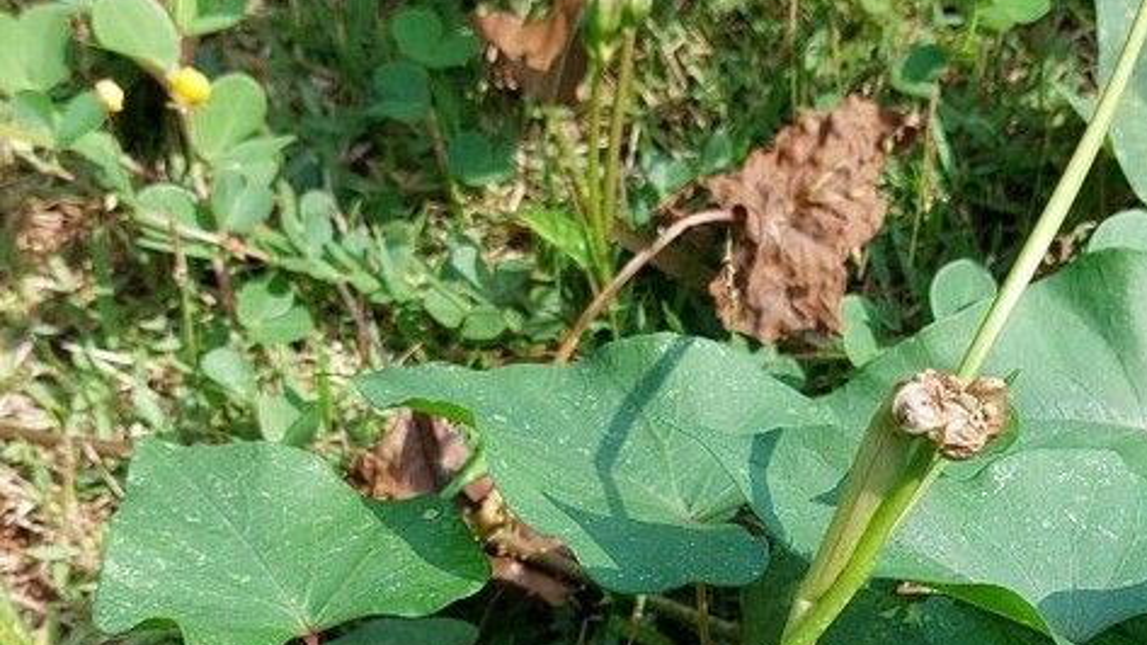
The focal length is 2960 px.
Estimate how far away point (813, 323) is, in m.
0.426
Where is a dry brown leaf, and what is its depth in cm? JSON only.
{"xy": [803, 219], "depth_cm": 43.0}
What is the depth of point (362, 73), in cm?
45.4
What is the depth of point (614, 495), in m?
0.361
